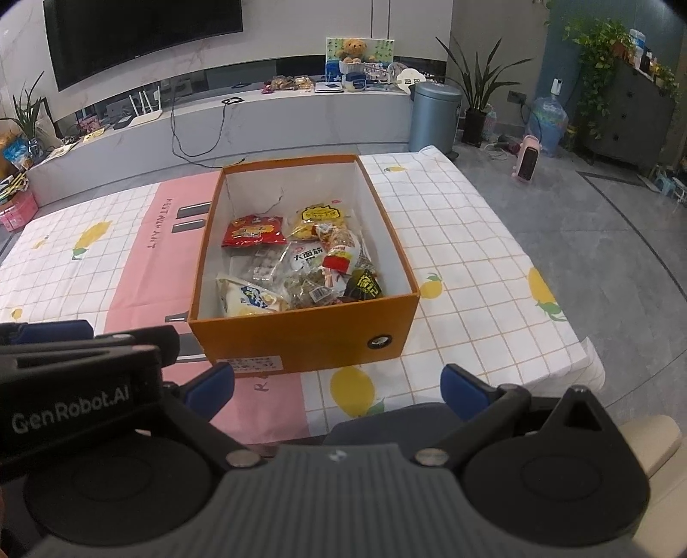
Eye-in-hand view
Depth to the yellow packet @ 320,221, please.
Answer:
45cm
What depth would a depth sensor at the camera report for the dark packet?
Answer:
38cm
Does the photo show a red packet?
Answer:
Yep
